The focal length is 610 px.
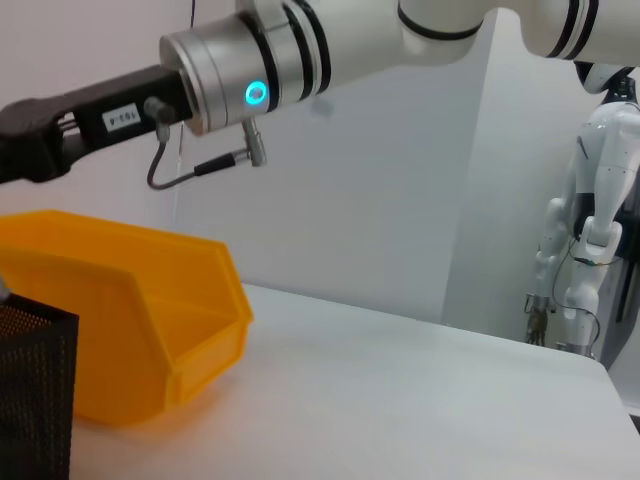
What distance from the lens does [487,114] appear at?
2460 millimetres

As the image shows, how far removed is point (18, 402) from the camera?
30.9cm

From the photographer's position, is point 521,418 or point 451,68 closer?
point 521,418

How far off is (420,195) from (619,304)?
140.7cm

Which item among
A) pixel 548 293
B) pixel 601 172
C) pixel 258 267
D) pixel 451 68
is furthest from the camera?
pixel 548 293

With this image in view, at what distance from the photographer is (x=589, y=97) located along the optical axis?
236.4 cm

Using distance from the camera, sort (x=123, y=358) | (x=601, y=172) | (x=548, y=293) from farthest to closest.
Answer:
(x=548, y=293), (x=601, y=172), (x=123, y=358)

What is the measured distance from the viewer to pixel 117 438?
0.427 m

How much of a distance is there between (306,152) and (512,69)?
6.096ft

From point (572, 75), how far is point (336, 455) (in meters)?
2.312

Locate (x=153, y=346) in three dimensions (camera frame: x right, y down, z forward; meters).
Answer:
(-0.105, 0.068, 0.403)

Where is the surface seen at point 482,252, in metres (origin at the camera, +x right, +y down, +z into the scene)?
(0.703, 0.040, 2.531)

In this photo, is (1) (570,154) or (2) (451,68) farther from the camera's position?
(1) (570,154)

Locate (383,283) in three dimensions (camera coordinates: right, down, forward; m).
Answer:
(0.097, 0.056, 0.834)

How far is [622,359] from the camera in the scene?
1906mm

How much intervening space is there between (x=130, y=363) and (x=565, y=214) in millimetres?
2053

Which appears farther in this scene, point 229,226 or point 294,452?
point 229,226

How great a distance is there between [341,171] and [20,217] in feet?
1.380

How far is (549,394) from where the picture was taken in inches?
24.02

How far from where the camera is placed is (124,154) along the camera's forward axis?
0.755 meters

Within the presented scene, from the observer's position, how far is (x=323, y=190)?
835 millimetres

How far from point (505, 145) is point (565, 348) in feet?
3.189

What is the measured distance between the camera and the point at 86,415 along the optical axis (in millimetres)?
440
